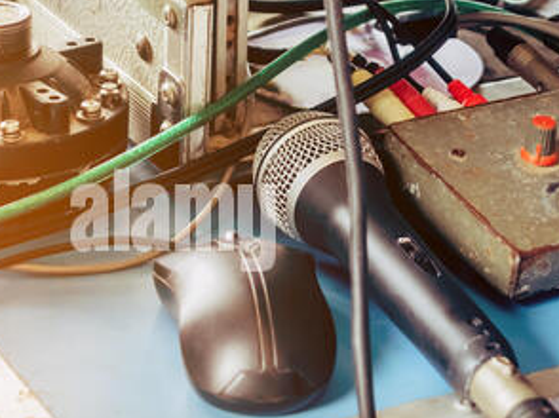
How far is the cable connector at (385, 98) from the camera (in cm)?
111.1
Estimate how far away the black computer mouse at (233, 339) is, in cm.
95.0
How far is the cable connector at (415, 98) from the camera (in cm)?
111.6
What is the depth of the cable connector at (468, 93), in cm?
113.1
